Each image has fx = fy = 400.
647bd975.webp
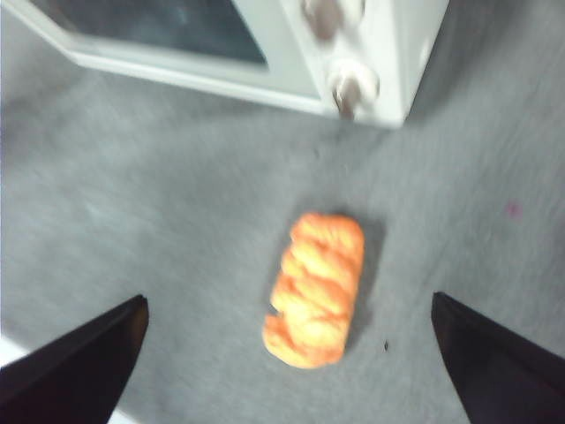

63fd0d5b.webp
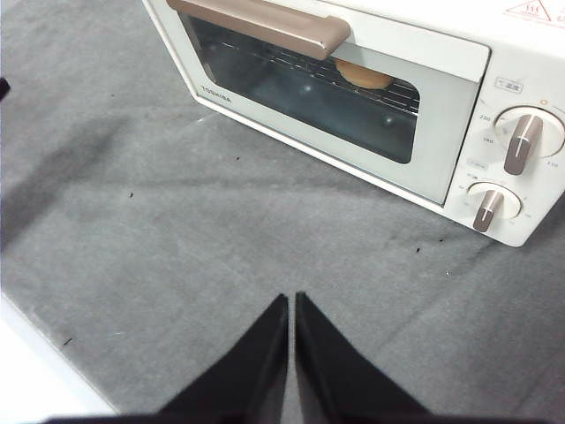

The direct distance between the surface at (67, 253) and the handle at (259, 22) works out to 32 cm.
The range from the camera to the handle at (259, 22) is 25 cm.
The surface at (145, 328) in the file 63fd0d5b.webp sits 37 cm from the camera.
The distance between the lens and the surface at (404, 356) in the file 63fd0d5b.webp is 32 cm.
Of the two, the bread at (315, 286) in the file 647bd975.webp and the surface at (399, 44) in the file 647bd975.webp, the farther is the bread at (315, 286) in the file 647bd975.webp.
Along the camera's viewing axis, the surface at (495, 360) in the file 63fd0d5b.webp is 31 cm out.
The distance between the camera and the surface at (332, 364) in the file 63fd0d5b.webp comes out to 8 cm.
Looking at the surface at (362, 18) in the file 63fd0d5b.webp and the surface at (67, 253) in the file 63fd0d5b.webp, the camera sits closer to the surface at (362, 18) in the file 63fd0d5b.webp.
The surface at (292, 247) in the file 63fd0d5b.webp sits 38 cm from the camera.
